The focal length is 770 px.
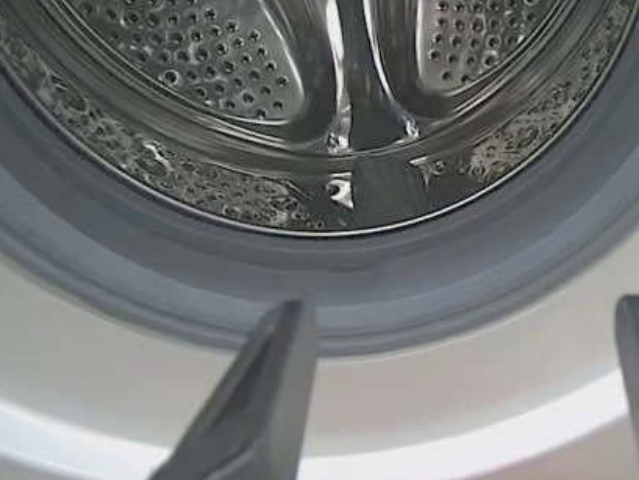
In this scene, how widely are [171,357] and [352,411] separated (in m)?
0.090

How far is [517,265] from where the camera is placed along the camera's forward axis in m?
0.343

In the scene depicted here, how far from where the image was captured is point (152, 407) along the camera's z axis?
0.367 metres

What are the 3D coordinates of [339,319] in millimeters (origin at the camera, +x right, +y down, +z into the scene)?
(11, 37, 356)

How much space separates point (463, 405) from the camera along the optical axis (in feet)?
1.225

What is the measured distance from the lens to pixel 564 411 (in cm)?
36.7

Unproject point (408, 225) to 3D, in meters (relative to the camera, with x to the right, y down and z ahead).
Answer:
(0.041, -0.006, 0.343)

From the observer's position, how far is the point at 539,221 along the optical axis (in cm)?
33.1

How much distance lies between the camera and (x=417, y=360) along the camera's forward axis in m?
0.369

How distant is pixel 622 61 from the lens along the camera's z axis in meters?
0.297

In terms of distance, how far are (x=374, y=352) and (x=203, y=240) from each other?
95 millimetres

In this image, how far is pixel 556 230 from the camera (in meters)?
0.332

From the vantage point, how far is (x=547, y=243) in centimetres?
33.5

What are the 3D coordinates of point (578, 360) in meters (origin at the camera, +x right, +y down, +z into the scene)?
(0.128, 0.060, 0.360)
